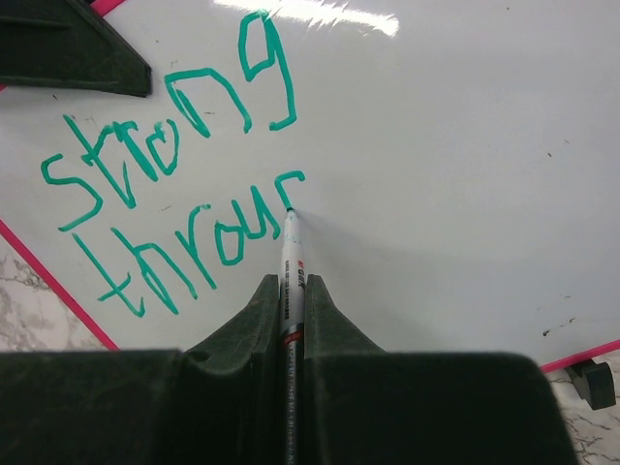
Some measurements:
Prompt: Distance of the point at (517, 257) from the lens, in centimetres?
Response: Close to 19.3 cm.

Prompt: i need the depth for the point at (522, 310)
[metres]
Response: It's 0.206 m away.

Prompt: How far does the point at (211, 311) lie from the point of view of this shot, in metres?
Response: I'd estimate 0.215 m.

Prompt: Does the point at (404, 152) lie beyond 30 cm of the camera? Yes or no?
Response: no

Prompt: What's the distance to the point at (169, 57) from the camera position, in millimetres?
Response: Looks like 164 mm.

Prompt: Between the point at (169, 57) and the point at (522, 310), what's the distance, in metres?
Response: 0.217 m

